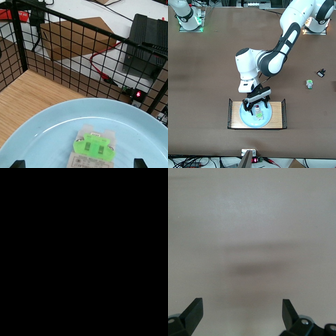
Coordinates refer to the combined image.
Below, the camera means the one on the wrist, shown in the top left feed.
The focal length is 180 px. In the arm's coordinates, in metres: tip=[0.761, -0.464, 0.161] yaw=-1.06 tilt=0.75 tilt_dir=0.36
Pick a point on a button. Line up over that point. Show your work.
Button: at (92, 157)
Spot straight below the gripper: (80, 163)
Error right in the image ≈ 0.008 m
Error up in the image ≈ -0.001 m
Image right, in the arm's axes = (cos(yaw), sin(yaw)) = (cos(-1.06), sin(-1.06)) = (0.489, -0.872)
Image up, in the arm's axes = (-sin(yaw), cos(yaw)) = (0.872, 0.489)
Move = error right × image right + error up × image up = 0.008 × (0.489, -0.872) + (-0.001) × (0.872, 0.489) = (0.003, -0.007) m
Target = tip + move = (0.761, -0.464) + (0.003, -0.007) = (0.764, -0.471) m
Distance to move = √(0.003² + (-0.007)²) = 0.008 m
Lined up before moving (within 0.02 m)? 0.008 < 0.02, so yes
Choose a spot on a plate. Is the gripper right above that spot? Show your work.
Plate: at (34, 141)
Spot straight below the gripper: (80, 163)
Error right in the image ≈ -0.046 m
Error up in the image ≈ 0.021 m
Image right, in the arm's axes = (cos(yaw), sin(yaw)) = (cos(-1.06), sin(-1.06)) = (0.489, -0.872)
Image up, in the arm's axes = (-sin(yaw), cos(yaw)) = (0.872, 0.489)
Move = error right × image right + error up × image up = -0.046 × (0.489, -0.872) + 0.021 × (0.872, 0.489) = (-0.004, 0.050) m
Target = tip + move = (0.761, -0.464) + (-0.004, 0.050) = (0.757, -0.414) m
Distance to move = √((-0.004)² + 0.050²) = 0.050 m
Lined up (within 0.02 m)? 0.050 ≥ 0.02, so no
